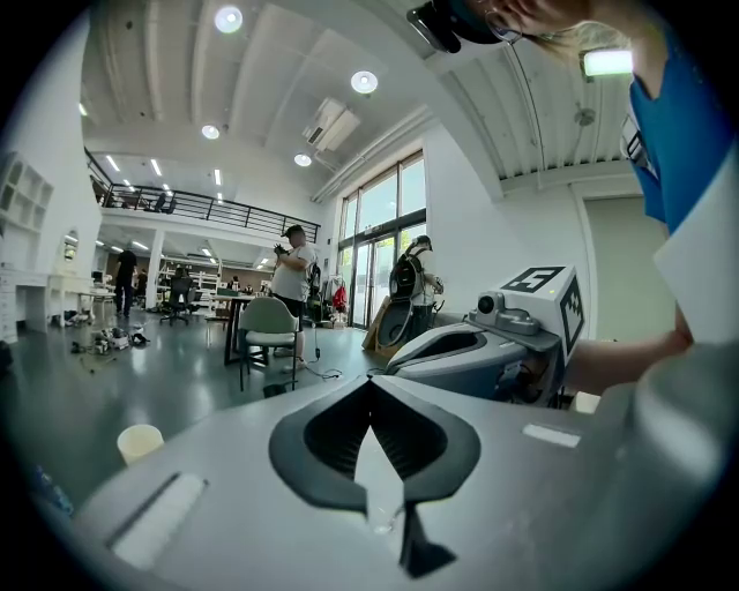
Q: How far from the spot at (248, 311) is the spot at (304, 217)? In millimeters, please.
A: They're about 5979 mm apart.
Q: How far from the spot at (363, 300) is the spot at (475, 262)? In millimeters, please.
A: They're about 2974 mm apart.
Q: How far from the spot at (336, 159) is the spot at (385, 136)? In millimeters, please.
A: They're about 2311 mm apart.
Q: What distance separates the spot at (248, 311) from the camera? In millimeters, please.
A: Roughly 1153 mm.
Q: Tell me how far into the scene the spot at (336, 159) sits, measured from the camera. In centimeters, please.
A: 502.8 cm, roughly.
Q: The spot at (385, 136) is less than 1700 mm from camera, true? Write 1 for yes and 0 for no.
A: 0
